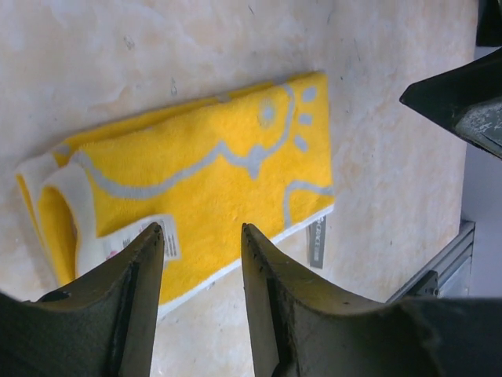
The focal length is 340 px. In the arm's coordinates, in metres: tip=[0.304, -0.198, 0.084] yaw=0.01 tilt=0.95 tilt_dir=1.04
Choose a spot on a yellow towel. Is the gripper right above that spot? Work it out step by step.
Yellow towel: pixel (216, 161)
Going straight down, the gripper lands at: (143, 214)
Error right in the image ≈ 0.050 m
Error up in the image ≈ 0.029 m
Image right, in the arm's axes = (cos(yaw), sin(yaw)) = (cos(0.01), sin(0.01)) = (1.000, 0.010)
Image up, in the arm's axes = (-sin(yaw), cos(yaw)) = (-0.010, 1.000)
Move = error right · image right + error up · image up = 0.050 · (1.000, 0.010) + 0.029 · (-0.010, 1.000) = (0.050, 0.030) m
Target = tip + move = (0.304, -0.198) + (0.050, 0.030) = (0.354, -0.168) m
Distance to move = √(0.050² + 0.030²) = 0.058 m
Lined up (within 0.02 m)? 0.058 ≥ 0.02, so no
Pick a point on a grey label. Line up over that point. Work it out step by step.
Grey label: pixel (314, 257)
Going straight down, the gripper lands at: (143, 214)
Error right in the image ≈ 0.201 m
Error up in the image ≈ -0.068 m
Image right, in the arm's axes = (cos(yaw), sin(yaw)) = (cos(0.01), sin(0.01)) = (1.000, 0.010)
Image up, in the arm's axes = (-sin(yaw), cos(yaw)) = (-0.010, 1.000)
Move = error right · image right + error up · image up = 0.201 · (1.000, 0.010) + (-0.068) · (-0.010, 1.000) = (0.202, -0.066) m
Target = tip + move = (0.304, -0.198) + (0.202, -0.066) = (0.506, -0.264) m
Distance to move = √(0.202² + (-0.066)²) = 0.213 m
Lined up to begin with (within 0.02 m)? 0.213 ≥ 0.02, so no
